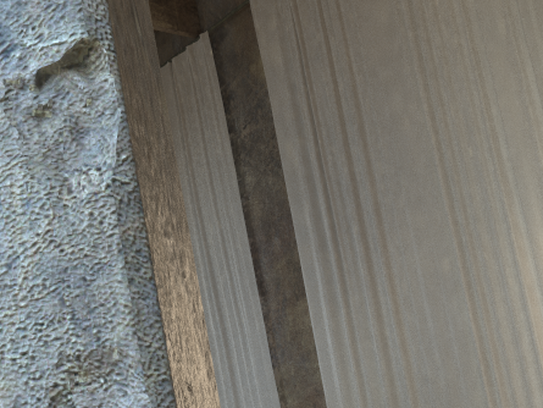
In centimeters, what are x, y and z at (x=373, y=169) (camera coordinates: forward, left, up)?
(1313, -125, 42)

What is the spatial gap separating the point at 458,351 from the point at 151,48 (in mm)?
10968

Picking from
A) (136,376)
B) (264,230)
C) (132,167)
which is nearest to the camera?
(136,376)

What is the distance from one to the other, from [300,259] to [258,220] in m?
1.22

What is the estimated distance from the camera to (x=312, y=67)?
1405 cm

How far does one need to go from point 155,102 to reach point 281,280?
43.9 ft

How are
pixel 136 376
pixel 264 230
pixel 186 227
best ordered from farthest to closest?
pixel 264 230, pixel 186 227, pixel 136 376

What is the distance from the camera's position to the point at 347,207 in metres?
13.5

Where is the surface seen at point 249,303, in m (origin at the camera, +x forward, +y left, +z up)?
(14.79, 0.30, -1.37)

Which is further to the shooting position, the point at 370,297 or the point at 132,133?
the point at 370,297

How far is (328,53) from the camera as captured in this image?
13.8m

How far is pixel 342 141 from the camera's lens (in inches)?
531

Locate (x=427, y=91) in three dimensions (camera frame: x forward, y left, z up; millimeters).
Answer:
(12514, -1810, 1300)

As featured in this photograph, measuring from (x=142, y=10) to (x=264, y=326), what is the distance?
13399 millimetres

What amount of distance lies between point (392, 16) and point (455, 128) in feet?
5.79

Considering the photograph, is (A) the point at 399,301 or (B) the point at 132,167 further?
(A) the point at 399,301

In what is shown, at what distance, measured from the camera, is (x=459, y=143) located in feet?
39.5

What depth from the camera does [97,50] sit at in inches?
39.6

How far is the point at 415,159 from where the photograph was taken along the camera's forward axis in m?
12.6

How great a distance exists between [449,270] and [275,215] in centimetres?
335

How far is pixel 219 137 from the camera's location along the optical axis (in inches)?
609

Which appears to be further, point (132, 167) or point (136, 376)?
point (132, 167)

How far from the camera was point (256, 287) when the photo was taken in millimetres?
14688
